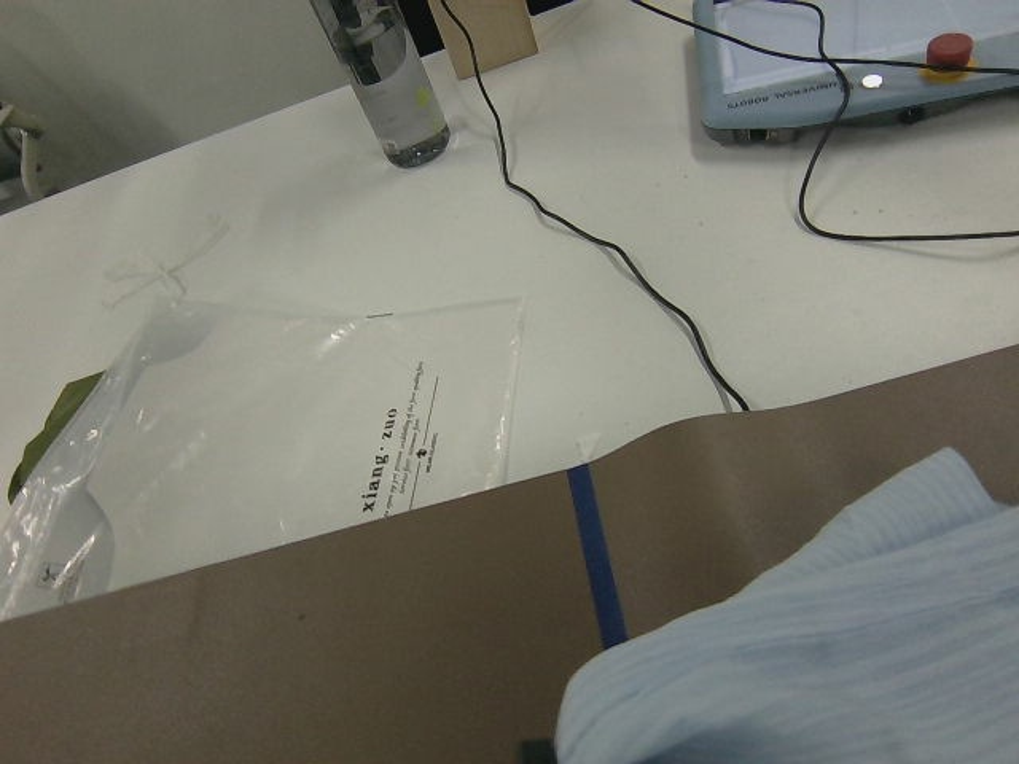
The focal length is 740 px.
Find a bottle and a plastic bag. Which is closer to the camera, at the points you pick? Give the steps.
Bottle: at (366, 31), depth ≈ 63.7 cm
Plastic bag: at (245, 430), depth ≈ 54.4 cm
Compare the depths: 54.4 < 63.7
Closer: plastic bag
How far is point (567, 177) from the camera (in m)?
0.645
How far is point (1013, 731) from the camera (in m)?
0.216
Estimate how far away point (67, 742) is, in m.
0.324
